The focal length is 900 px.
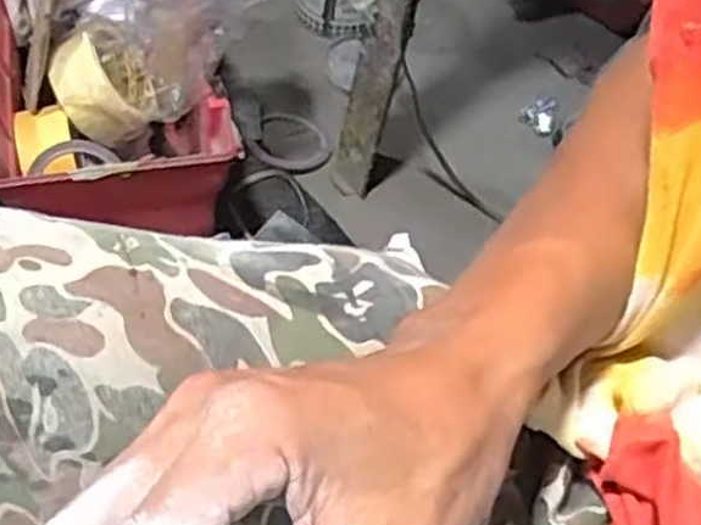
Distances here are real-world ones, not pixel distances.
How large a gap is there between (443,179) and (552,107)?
158mm

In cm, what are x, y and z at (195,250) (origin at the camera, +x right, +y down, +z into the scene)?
(-6.1, -0.5, 34.5)

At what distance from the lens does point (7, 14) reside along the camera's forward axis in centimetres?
84.2

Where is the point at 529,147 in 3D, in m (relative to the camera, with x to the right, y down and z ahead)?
(0.187, -0.123, 1.015)

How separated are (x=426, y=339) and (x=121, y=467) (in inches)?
4.08

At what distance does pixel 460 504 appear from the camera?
250mm

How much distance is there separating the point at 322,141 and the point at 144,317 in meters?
0.677

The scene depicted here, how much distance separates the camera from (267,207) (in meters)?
0.884

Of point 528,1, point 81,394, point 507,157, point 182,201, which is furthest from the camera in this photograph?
point 528,1

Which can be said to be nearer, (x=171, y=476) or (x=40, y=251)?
(x=171, y=476)

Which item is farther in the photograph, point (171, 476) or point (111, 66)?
point (111, 66)

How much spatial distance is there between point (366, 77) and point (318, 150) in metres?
0.145

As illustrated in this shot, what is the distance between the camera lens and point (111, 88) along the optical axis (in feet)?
2.588

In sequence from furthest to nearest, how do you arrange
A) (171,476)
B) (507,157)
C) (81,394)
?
(507,157), (81,394), (171,476)

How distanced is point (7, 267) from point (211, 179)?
17.43 inches

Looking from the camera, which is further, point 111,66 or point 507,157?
point 507,157

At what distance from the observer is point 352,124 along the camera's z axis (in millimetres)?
886

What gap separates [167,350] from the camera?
0.309 m

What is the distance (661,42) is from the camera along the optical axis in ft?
1.021

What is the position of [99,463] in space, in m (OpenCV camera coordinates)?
(-0.086, 0.069, 0.298)

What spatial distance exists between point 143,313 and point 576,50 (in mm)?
905

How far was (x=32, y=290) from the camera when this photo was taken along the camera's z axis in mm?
293

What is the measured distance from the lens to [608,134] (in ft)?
1.256
